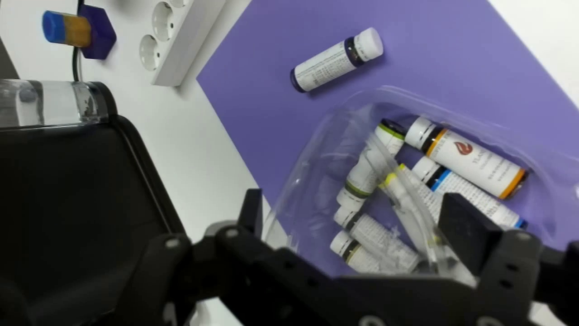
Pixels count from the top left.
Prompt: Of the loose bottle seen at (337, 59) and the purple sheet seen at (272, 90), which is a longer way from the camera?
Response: purple sheet

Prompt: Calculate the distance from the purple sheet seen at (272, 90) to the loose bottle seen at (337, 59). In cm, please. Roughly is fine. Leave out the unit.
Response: 9

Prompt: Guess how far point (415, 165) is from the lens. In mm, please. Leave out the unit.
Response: 266

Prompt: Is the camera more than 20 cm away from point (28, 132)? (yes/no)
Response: Yes.

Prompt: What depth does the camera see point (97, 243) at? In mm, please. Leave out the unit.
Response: 401

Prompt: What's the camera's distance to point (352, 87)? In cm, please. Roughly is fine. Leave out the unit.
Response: 29

